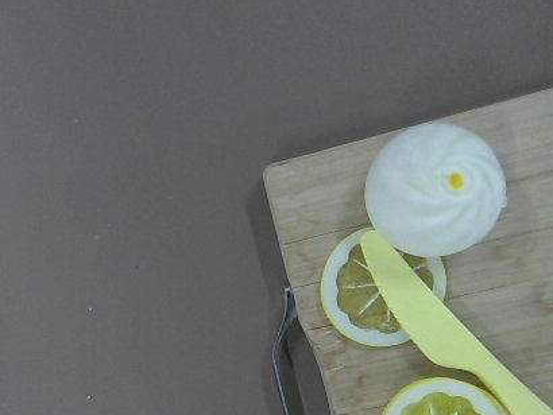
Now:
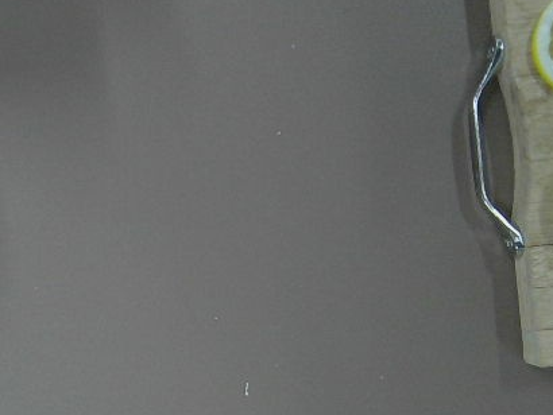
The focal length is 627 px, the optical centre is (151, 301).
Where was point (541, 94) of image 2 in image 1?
[338, 346]
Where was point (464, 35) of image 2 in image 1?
[259, 280]
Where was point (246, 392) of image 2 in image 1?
out of view
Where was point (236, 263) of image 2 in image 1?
out of view
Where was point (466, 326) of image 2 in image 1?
out of view
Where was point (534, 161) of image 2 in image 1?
[341, 414]
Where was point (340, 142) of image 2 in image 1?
[149, 401]
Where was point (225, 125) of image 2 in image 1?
[35, 396]
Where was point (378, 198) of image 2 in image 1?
out of view
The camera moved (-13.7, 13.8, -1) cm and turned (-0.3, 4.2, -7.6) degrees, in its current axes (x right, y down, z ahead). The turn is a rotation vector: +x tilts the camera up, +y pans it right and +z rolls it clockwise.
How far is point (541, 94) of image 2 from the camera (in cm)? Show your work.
Match in image 1: (338, 346)
Lens distortion: small
Corrected for the turn = (338, 346) rotated by (0.3, -4.2, 7.6) degrees = (282, 363)
Parallax in y = 363 - 94 = 269 px
Pixels from centre = 363 - 301 = 62 px
Depth = (focal length * move down - pixels from centre * move ahead) / parallax = (627 * 13.8 - 62 * (-1)) / 269 = (8652.6 - (-62)) / 269 = 8714.6 / 269 = 32.4 cm
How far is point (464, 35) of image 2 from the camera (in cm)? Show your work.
Match in image 1: (259, 280)
Lens distortion: small
Corrected for the turn = (259, 280) rotated by (0.3, -4.2, 7.6) degrees = (214, 288)
Parallax in y = 288 - 35 = 253 px
Pixels from centre = 288 - 301 = -13 px
Depth = (focal length * move down - pixels from centre * move ahead) / parallax = (627 * 13.8 - (-13) * (-1)) / 253 = (8652.6 - 13) / 253 = 8639.6 / 253 = 34.1 cm
